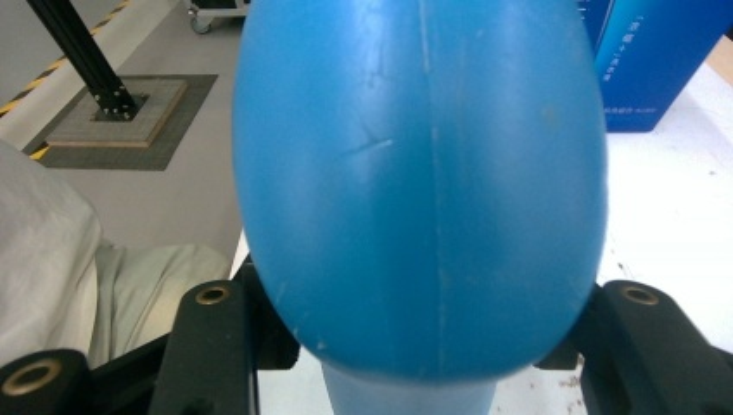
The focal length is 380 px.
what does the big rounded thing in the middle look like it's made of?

plastic

How far does the point seen at <424, 189> lie from the point of view of this shot? Measure in m.

0.053

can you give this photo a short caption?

rounded blue object between black gripper fingers

Depth estimate for pixel <177, 59>, please. Measure in m.

1.806

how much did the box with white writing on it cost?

i can't tell what it cost from the photo.

Please report the distance between the lens and pixel <166, 101>. Measure in m.

1.558

